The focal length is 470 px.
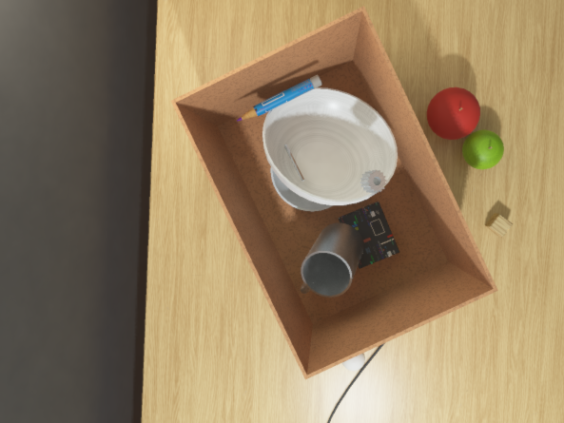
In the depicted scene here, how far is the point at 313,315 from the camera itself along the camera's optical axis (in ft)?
2.614

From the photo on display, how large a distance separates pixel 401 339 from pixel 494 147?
35.0cm

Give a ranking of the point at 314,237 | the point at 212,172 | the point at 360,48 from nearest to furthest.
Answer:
the point at 212,172
the point at 360,48
the point at 314,237

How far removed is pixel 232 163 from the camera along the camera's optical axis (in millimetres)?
768

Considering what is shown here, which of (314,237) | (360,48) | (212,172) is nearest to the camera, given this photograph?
(212,172)

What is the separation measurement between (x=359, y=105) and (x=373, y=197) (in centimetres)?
15.8

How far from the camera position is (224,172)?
67.5 cm

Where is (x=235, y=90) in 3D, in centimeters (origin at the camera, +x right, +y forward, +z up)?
(-6.3, 64.4, 16.5)

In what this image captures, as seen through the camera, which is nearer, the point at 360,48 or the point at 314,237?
the point at 360,48

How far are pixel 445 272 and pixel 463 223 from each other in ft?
0.602

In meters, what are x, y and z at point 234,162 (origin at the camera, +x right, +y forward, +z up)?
(-0.079, 0.794, 0.083)

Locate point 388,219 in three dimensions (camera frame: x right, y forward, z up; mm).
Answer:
(179, 776, -13)

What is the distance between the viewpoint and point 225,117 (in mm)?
764

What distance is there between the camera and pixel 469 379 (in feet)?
2.555

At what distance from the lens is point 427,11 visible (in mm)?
756

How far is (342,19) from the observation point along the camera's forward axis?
55.6cm

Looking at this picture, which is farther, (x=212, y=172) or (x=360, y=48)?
(x=360, y=48)

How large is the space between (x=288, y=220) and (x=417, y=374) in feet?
1.122

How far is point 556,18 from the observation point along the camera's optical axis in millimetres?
736

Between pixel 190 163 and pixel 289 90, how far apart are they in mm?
242

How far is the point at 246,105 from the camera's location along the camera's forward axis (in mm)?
752

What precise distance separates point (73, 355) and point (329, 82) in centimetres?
58.7
